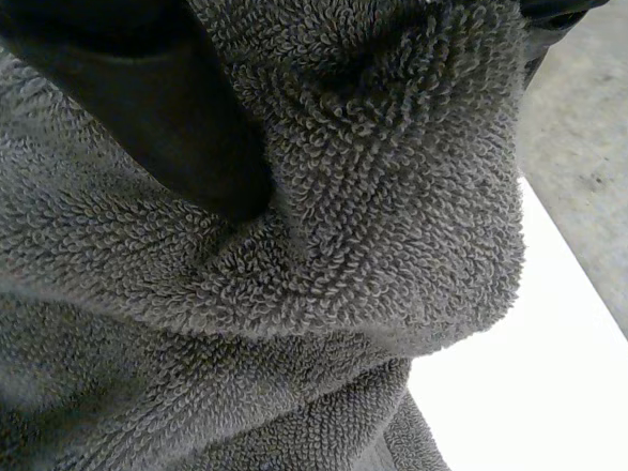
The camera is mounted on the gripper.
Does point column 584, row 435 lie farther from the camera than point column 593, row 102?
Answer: no
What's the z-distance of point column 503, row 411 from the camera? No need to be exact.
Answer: 0.39 m
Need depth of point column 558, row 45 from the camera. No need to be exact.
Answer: 0.59 m
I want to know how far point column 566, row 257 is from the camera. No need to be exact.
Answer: 0.58 m
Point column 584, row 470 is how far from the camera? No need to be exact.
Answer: 0.41 m
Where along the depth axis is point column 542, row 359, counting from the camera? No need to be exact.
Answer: 0.44 m
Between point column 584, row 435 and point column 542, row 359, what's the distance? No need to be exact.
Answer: 0.08 m
